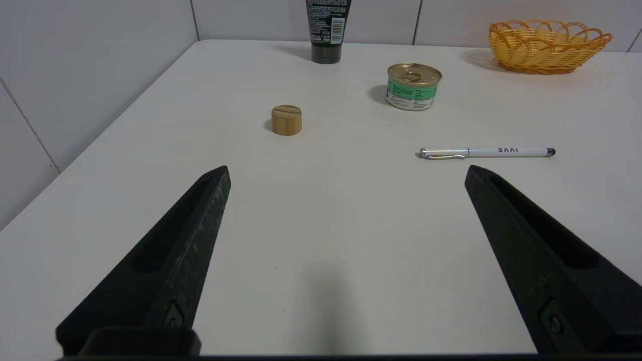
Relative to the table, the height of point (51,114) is 4.3 centimetres.
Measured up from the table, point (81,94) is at 4.1 centimetres.
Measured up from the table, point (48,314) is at 0.0 centimetres.
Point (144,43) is 4.6 centimetres above the table.
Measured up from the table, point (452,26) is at 3.3 centimetres.
